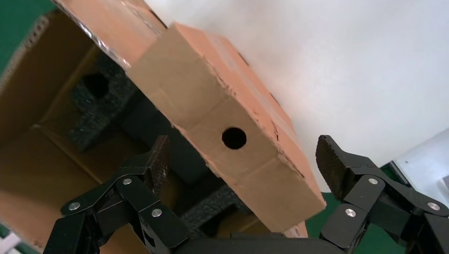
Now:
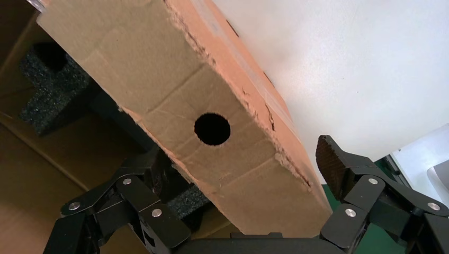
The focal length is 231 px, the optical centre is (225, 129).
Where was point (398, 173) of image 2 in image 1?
[409, 186]
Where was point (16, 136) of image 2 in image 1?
[64, 152]
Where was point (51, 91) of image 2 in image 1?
[94, 114]
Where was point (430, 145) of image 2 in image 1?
[436, 157]
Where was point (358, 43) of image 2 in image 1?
[348, 66]
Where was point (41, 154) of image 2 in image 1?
[82, 167]
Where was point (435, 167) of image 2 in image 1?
[444, 178]
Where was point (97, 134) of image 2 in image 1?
[125, 151]
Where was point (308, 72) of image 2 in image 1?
[308, 92]
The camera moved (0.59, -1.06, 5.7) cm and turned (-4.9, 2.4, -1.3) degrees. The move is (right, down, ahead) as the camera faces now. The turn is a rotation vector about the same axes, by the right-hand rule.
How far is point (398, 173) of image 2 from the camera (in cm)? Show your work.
Same point in image 1: (409, 186)
Lens distortion: small
Corrected for the turn = (409, 186) rotated by (4.9, -2.4, 1.3) degrees = (390, 168)
Disparity in x = 390 - 398 = -8 px, too small to triangulate
Estimated depth ~ 84.1 cm
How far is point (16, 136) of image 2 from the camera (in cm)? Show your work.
Same point in image 1: (64, 152)
Lens distortion: small
Corrected for the turn = (64, 152) rotated by (4.9, -2.4, 1.3) degrees = (50, 129)
Disparity in x = 50 - 16 = 34 px
Pixels from centre = 50 - 225 = -175 px
Depth = (focal length * move right - pixels from centre * move ahead) / disparity = (231 * 0.59 - (-175) * 5.7) / 34 = (136.29 - (-997.5)) / 34 = 1133.79 / 34 = 33.3 cm
